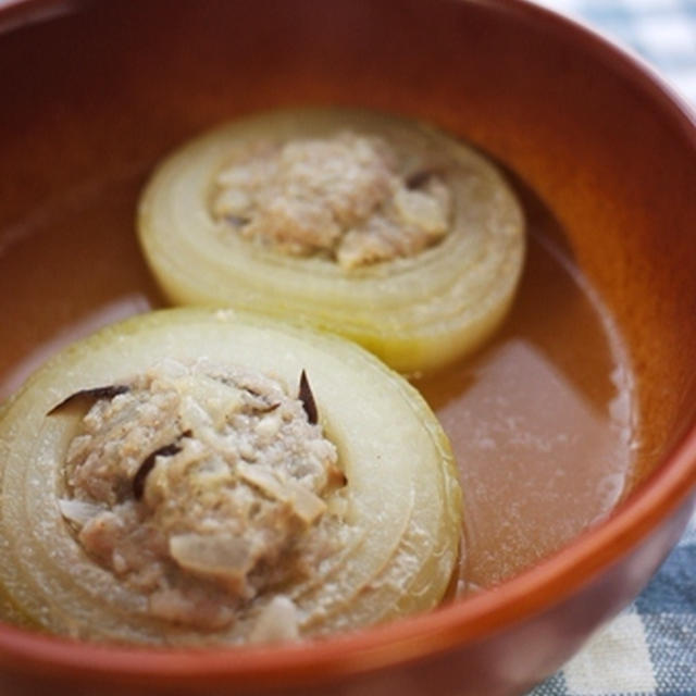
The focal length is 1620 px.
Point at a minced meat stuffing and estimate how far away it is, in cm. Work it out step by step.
Location: (201, 491)
Endpoints: (66, 456), (330, 523)
Apparent size = sqrt((330 - 66)**2 + (523 - 456)**2) = 272 px
Real size ~ 4.4 cm
Depth = focal length * real size / apparent size = 1620 * 4.4 / 272 = 26.2 cm
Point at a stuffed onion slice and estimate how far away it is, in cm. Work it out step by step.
Location: (340, 230)
Endpoints: (145, 194), (520, 262)
Apparent size = sqrt((520 - 145)**2 + (262 - 194)**2) = 381 px
Real size ~ 7.4 cm
Depth = focal length * real size / apparent size = 1620 * 7.4 / 381 = 31.5 cm
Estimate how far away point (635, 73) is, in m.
0.310
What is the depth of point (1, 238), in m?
0.337
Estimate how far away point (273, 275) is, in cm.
30.9
